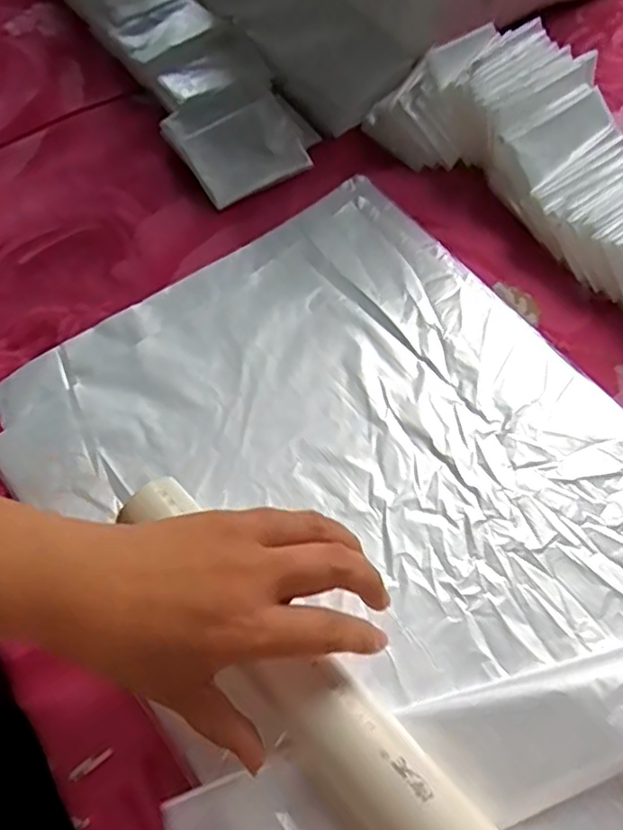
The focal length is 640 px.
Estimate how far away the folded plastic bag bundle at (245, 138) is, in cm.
48.4
